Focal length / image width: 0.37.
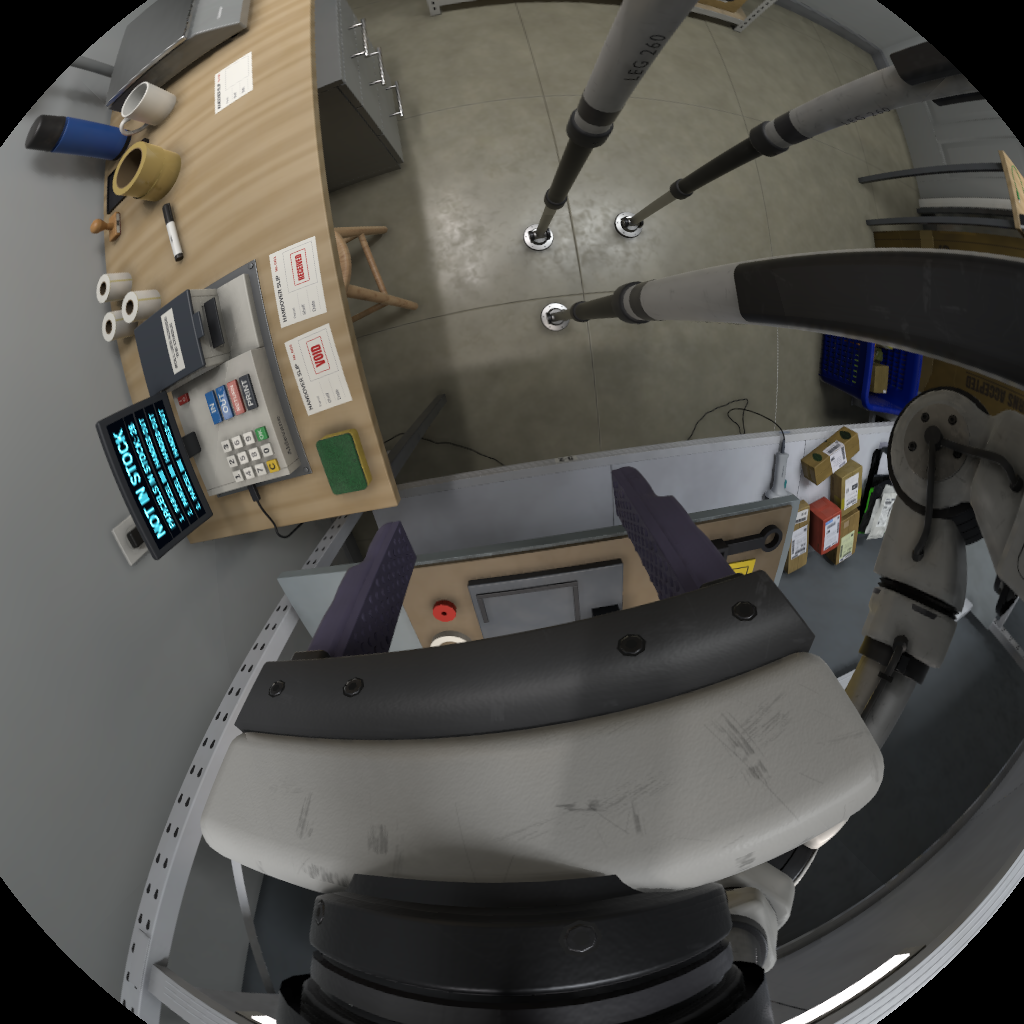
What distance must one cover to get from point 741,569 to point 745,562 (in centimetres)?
1.5

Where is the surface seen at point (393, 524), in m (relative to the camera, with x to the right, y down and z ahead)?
(-0.048, 0.005, 0.150)

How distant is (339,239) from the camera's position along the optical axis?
638 mm

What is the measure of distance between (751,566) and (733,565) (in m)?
0.042

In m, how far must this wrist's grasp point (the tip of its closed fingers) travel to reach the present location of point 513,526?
0.929

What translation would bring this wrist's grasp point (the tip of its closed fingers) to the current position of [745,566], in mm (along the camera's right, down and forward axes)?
(397, 91, 401)

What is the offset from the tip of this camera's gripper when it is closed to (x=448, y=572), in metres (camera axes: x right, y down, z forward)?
(-0.092, 0.087, 0.396)

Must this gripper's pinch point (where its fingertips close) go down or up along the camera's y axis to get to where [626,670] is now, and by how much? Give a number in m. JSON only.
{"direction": "down", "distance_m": 0.022}

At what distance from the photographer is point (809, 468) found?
94.7cm

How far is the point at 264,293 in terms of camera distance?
0.433m

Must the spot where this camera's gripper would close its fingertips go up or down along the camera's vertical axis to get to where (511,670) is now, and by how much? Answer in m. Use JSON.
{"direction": "down", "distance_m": 0.024}

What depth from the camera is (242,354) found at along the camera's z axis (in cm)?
43.7

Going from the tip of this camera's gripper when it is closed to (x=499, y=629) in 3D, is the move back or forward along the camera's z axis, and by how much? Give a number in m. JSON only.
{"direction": "forward", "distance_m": 0.432}

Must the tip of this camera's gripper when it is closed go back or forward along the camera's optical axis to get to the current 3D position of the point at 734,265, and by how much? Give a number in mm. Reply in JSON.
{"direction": "forward", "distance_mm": 39}

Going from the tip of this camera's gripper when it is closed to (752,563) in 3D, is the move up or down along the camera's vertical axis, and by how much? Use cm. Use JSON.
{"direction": "down", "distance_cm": 8.6}

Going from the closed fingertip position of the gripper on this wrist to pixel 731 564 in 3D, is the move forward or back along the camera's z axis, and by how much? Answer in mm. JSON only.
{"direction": "forward", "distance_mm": 397}

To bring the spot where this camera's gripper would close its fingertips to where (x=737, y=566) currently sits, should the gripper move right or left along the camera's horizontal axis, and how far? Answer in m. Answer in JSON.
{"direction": "right", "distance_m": 0.379}

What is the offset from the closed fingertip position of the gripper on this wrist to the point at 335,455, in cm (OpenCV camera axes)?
(-27.0, -8.9, 38.4)

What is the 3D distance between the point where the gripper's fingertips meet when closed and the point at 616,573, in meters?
0.422
